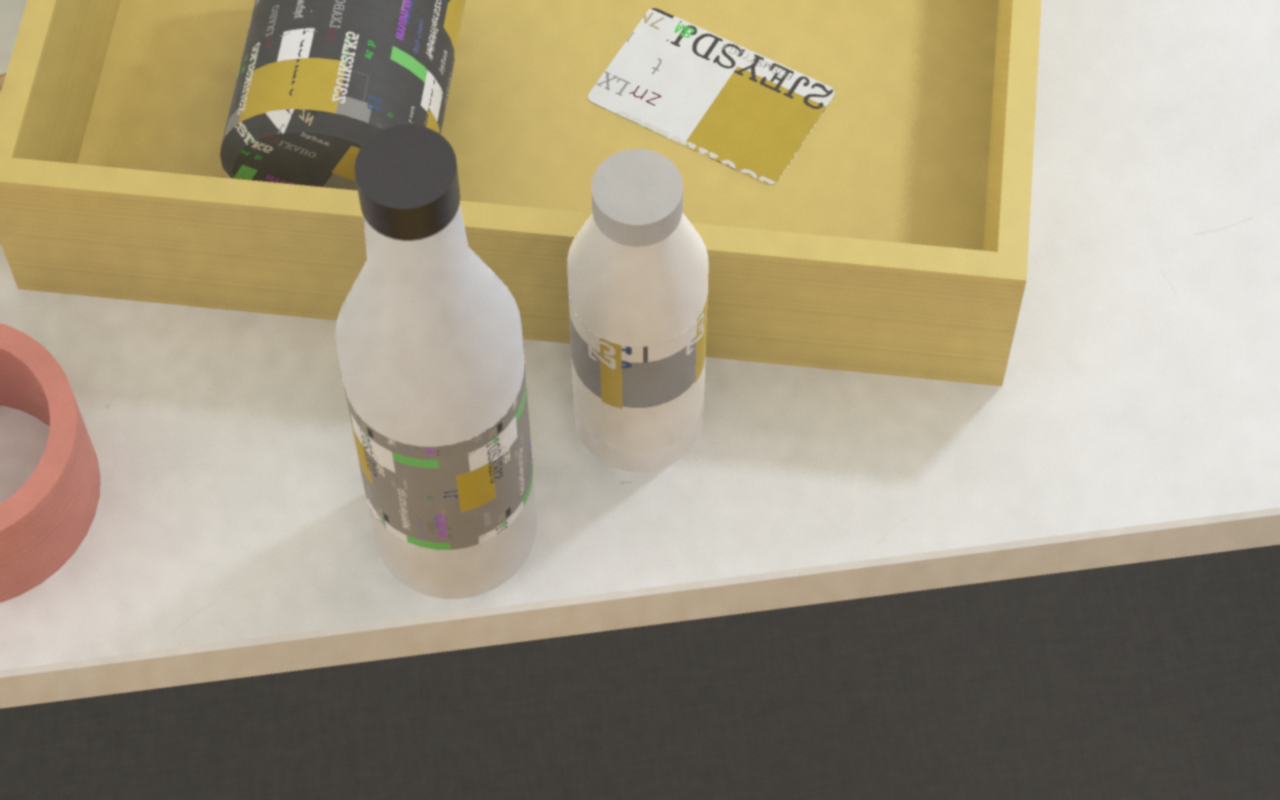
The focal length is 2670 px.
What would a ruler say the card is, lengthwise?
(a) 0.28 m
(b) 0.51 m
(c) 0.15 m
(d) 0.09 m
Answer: (d)
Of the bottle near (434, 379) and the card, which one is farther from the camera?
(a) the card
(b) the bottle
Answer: (a)
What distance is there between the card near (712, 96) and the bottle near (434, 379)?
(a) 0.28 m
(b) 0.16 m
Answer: (a)
